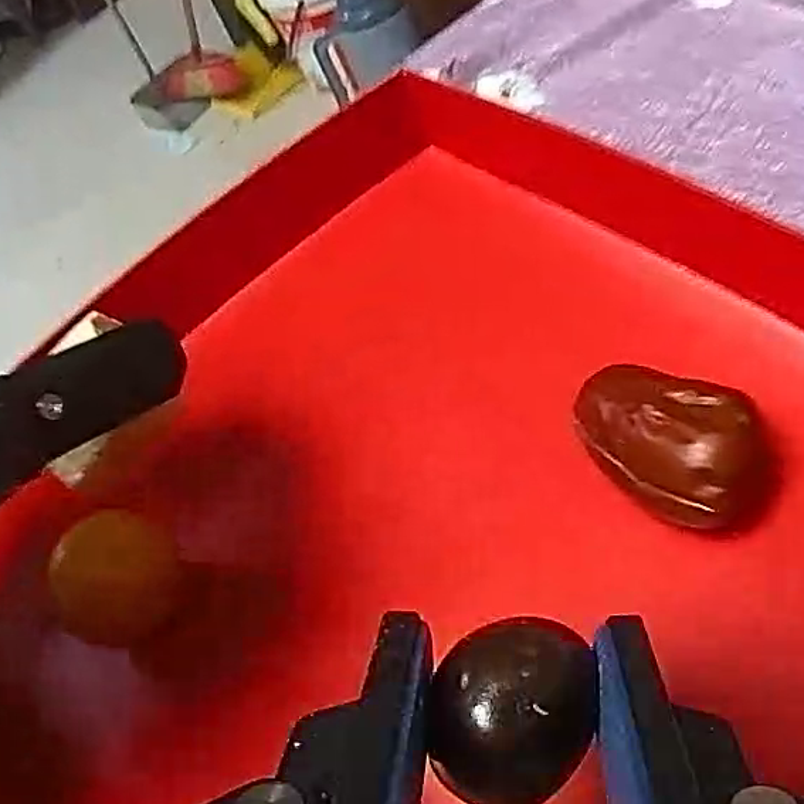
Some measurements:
### By the rule that equal-sized things look smaller with distance, which of two equal-sized objects at these positions would seem largest, the red date or the small dark round fruit seen at (511, 715)?
the small dark round fruit

### Suppose a toy car drives from the red date straight to the photo's left side. Does it have to cross the middle of the photo?
yes

### If you widened the canvas to add room next to the red date on the side away from the small dark round fruit seen at (511, 715), which edge would you extend, left or right?
right

### Relative to the small dark round fruit seen at (511, 715), does the red date belong to the foreground or the background of the shot?
the background

